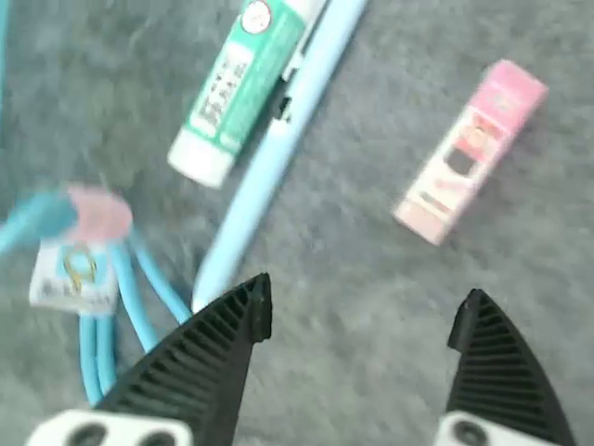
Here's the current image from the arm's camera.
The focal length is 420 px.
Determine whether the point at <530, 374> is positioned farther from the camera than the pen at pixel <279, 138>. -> Nope
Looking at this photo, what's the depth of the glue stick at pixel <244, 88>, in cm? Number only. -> 14.0
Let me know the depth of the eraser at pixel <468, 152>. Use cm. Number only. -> 14.0
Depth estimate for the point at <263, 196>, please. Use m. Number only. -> 0.150
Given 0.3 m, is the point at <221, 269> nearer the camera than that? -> Yep
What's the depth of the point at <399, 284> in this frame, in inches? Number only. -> 6.1
